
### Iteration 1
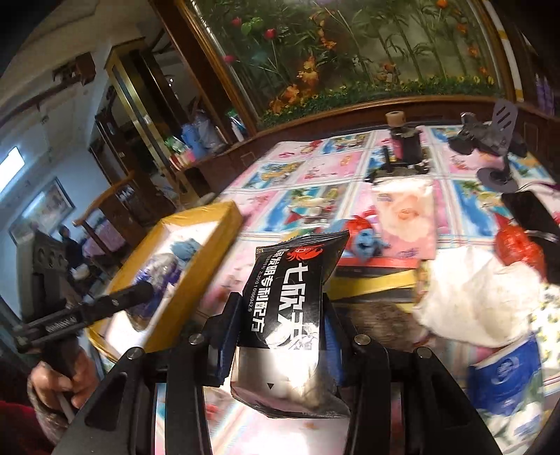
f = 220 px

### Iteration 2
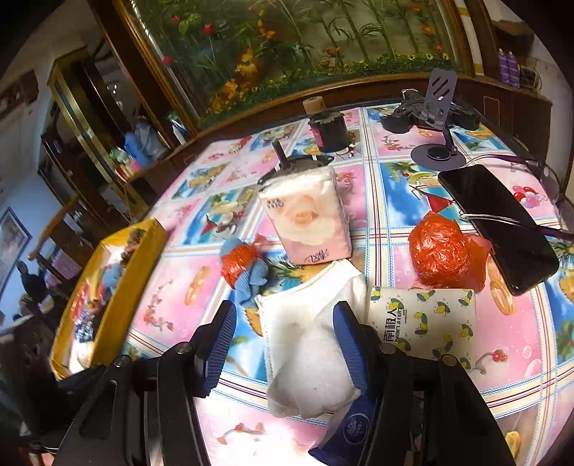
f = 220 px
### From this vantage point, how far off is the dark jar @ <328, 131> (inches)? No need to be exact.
12 inches

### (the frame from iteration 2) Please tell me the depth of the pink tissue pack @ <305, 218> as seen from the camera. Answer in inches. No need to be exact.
6 inches

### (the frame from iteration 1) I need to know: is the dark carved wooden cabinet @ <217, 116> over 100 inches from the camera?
no

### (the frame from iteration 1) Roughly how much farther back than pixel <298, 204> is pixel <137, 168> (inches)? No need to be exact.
105 inches

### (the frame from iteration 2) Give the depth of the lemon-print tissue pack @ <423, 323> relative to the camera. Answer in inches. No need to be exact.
4 inches

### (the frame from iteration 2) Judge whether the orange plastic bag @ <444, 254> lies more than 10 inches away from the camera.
no

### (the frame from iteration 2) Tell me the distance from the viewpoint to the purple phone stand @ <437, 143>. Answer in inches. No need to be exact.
10 inches

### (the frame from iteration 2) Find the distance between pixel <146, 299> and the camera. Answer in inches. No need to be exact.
10 inches

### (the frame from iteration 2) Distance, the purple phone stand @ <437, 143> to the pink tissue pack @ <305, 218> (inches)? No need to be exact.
11 inches

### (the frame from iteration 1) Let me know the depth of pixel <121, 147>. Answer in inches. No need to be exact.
110 inches

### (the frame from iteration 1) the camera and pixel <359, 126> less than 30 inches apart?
no

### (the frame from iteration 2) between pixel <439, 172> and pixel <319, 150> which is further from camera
pixel <319, 150>

